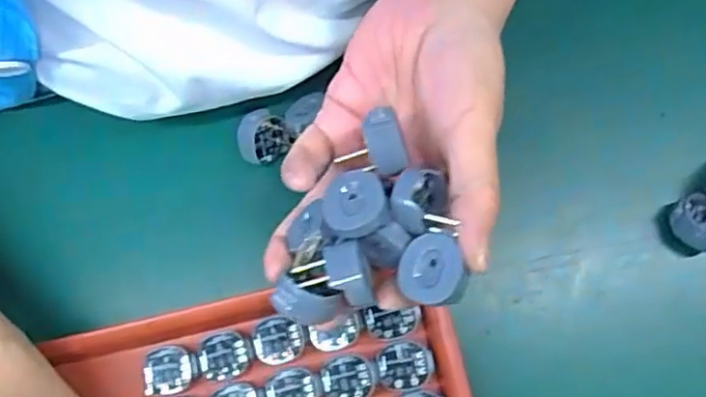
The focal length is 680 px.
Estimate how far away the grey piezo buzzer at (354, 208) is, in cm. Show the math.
Edge pixels: (355, 170), (355, 238)
Physical span ≈ 2.8 cm
Span in the image = 238 − 170 = 68 px
Distance from the camera = focal length × physical span ÷ span in the image = 680 × 2.8 ÷ 68 = 28.0 cm
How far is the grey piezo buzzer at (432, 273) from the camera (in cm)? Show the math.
Edge pixels: (432, 232), (432, 306)
Physical span ≈ 3.0 cm
Span in the image = 306 − 232 = 74 px
Distance from the camera = focal length × physical span ÷ span in the image = 680 × 3.0 ÷ 74 = 27.6 cm
